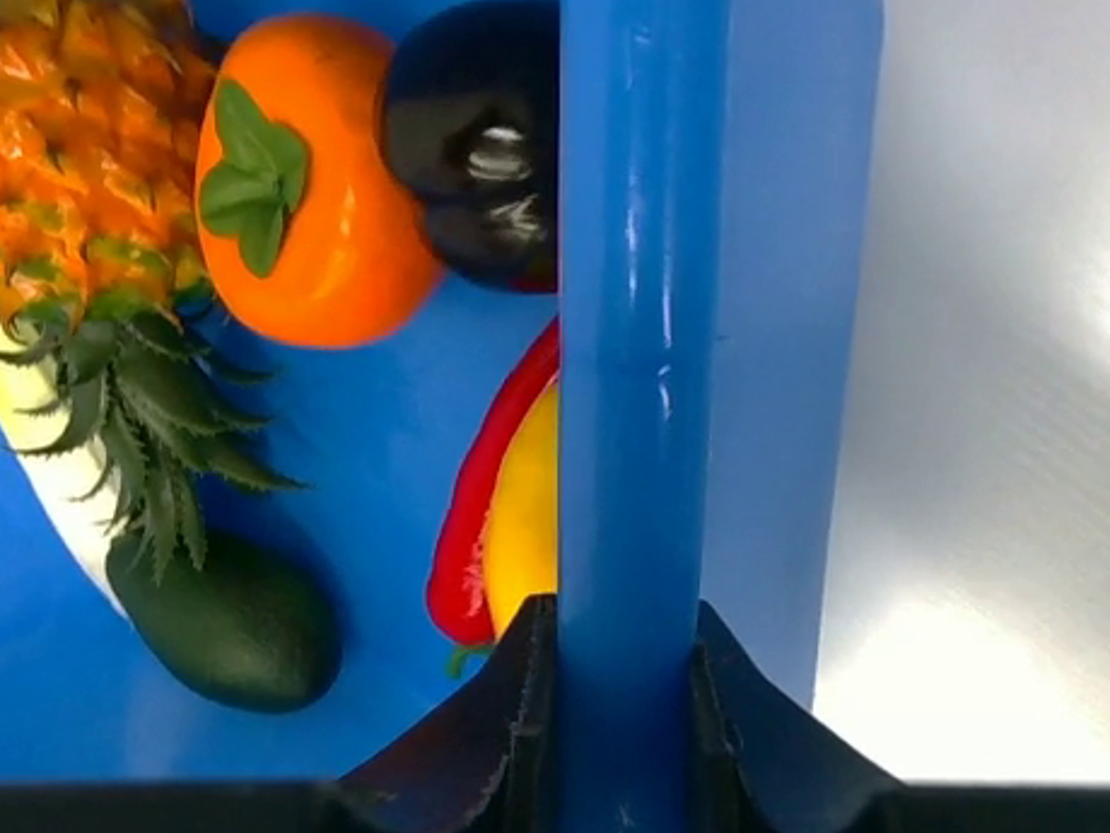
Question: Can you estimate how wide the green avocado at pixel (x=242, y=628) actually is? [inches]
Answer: 2.2

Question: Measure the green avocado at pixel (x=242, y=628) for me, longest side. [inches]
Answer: 3.9

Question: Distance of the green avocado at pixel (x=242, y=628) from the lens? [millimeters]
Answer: 340

